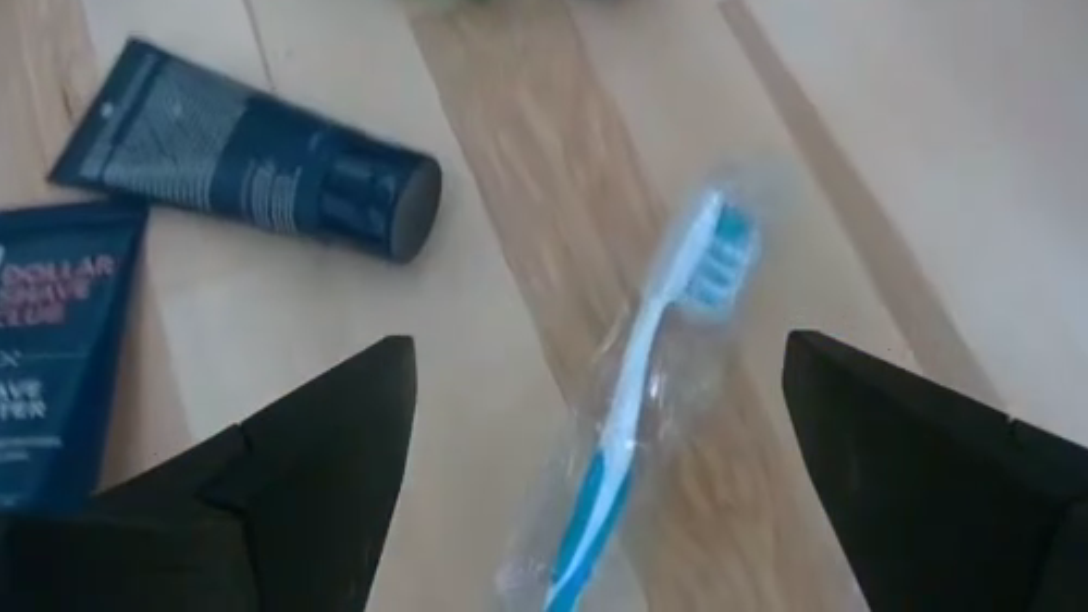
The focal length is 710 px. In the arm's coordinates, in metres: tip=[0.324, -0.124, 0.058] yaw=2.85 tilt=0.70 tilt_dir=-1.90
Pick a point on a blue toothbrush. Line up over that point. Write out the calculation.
Blue toothbrush: at (629, 382)
Where the gripper would land: (576, 406)
Offset right in the picture: about 0.014 m
Offset up in the picture: about 0.006 m
Picture right, in the arm's axes = (cos(yaw), sin(yaw)) = (cos(2.85), sin(2.85)) = (-0.958, 0.287)
Picture up, in the arm's axes = (-sin(yaw), cos(yaw)) = (-0.287, -0.958)
Move = offset right * picture right + offset up * picture up = 0.014 * (-0.958, 0.287) + 0.006 * (-0.287, -0.958) = (-0.015, -0.002) m
New position = tip + move = (0.324, -0.124) + (-0.015, -0.002) = (0.309, -0.126) m
Length of the move = sqrt((-0.015)^2 + (-0.002)^2) = 0.015 m
Already lined up (within 0.02 m)? 0.015 < 0.02, so yes
